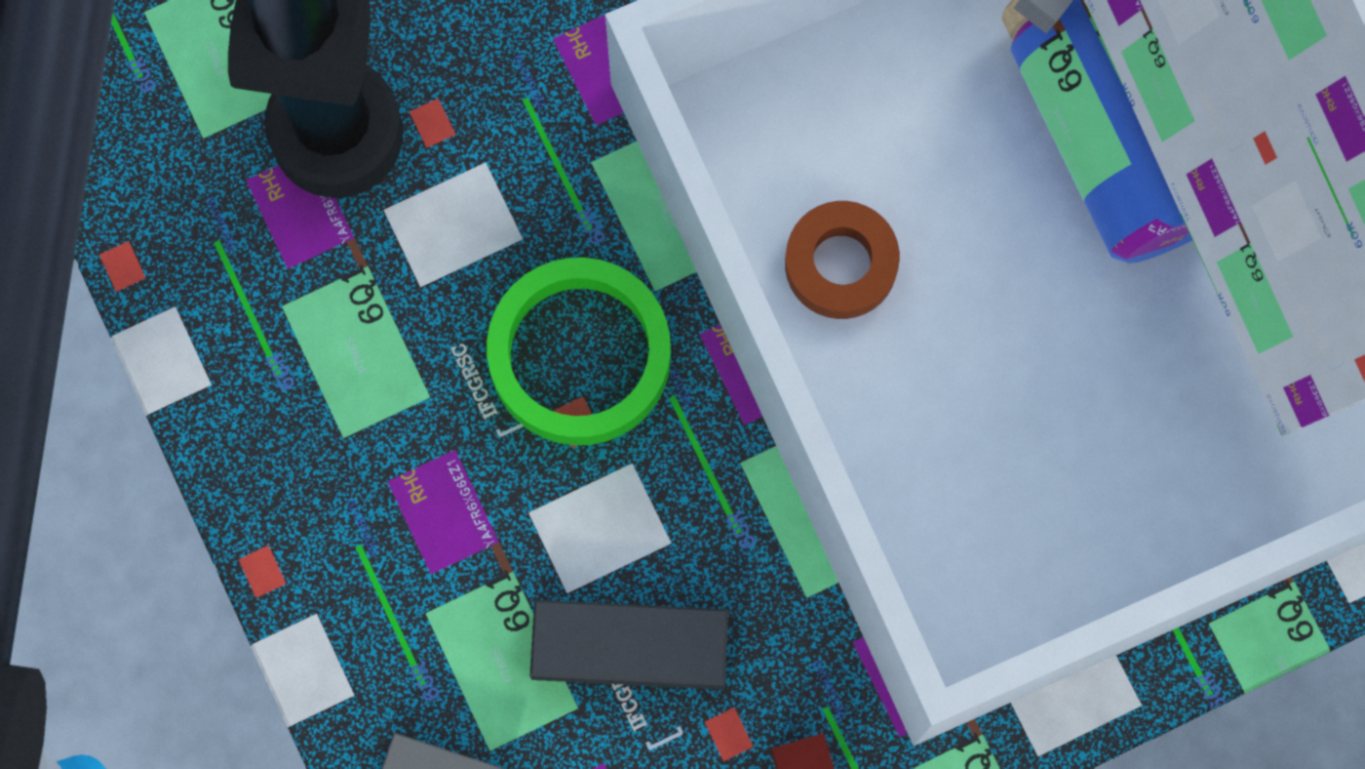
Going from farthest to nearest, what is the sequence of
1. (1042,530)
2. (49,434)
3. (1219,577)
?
(49,434), (1042,530), (1219,577)

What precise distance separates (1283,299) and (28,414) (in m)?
0.741

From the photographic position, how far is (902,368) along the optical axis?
5.283 feet

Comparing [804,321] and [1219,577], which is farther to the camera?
[804,321]

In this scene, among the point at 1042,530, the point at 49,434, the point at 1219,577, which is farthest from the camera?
the point at 49,434

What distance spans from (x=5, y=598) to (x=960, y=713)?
0.633 metres

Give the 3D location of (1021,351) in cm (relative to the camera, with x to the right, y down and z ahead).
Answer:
(18.4, -1.8, 161.2)

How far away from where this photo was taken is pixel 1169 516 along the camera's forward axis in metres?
1.594

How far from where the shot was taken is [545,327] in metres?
1.618

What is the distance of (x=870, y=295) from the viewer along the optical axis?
159.9 cm

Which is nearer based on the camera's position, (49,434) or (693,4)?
(693,4)

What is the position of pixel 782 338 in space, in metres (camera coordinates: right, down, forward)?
(0.050, -0.023, 1.494)

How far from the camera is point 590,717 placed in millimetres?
1575

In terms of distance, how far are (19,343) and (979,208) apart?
77.6cm

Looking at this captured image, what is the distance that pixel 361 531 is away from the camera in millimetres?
1596

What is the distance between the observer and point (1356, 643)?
2246 millimetres

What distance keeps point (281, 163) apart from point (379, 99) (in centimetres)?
6.4

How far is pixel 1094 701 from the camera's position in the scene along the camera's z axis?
1.576 metres

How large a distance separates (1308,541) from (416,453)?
1.560 ft

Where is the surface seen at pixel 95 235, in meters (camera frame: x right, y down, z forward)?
(-0.323, -0.082, 1.629)

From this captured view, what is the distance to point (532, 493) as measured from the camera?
160.0 cm

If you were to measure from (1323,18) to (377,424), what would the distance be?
54.9 cm

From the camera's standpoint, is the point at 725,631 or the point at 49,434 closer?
the point at 725,631
